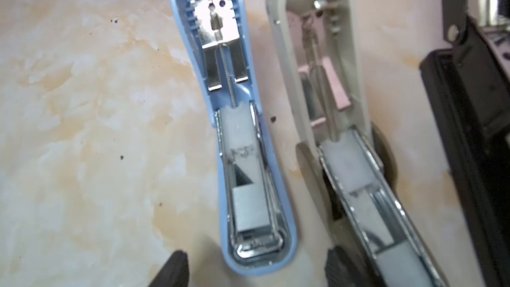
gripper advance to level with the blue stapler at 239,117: 4 centimetres
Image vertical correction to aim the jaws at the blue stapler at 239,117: Up
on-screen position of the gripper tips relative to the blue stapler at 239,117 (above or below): Below
